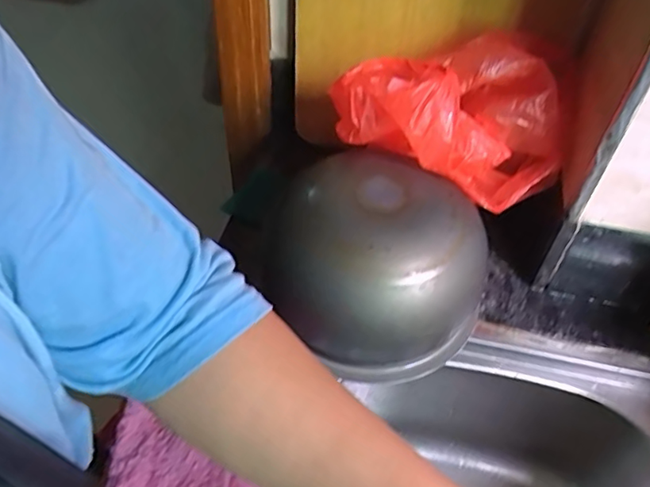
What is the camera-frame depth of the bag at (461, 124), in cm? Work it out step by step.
Edges: (335, 125), (565, 125)
True size across the line of sight ≈ 22.3 cm
Size in pixels = 565 − 335 = 230 px
Focal length ≈ 570 px
Depth = focal length × true size / size in pixels = 570 × 22.3 / 230 = 55.3 cm
